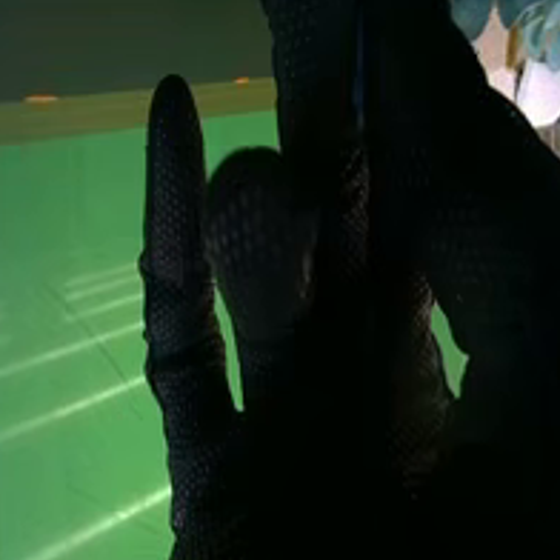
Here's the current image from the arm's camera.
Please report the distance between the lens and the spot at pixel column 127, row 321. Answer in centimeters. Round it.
72
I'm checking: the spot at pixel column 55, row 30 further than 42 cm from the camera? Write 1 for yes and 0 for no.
0
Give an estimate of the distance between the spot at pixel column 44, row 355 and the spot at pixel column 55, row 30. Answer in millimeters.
606
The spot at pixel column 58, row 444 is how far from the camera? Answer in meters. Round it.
0.70
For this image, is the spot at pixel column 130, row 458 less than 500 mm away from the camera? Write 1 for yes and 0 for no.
0
